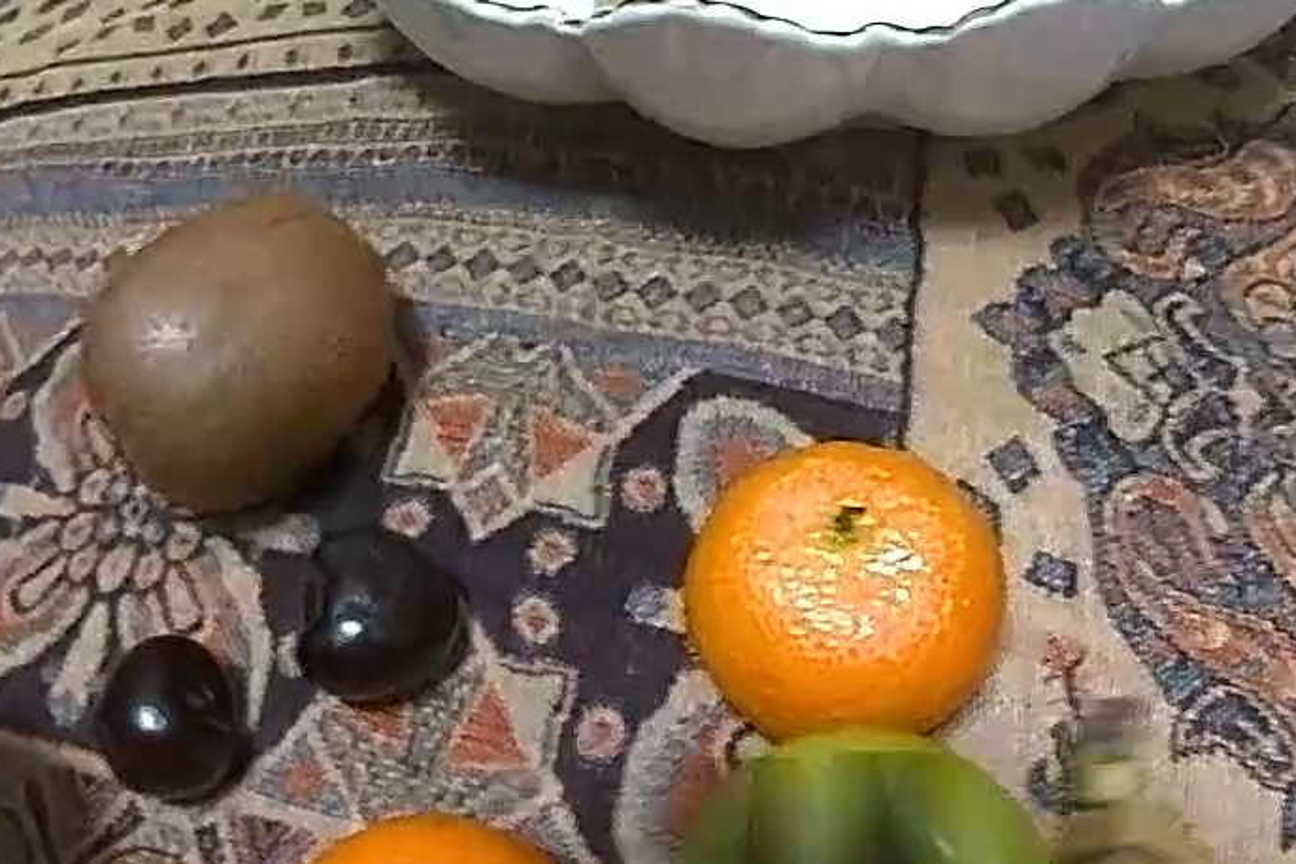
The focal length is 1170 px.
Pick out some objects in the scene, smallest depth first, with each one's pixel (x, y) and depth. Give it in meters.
1. dark red cherry: [168, 723]; 0.166 m
2. dark red cherry: [385, 623]; 0.175 m
3. brown kiwi: [227, 355]; 0.181 m

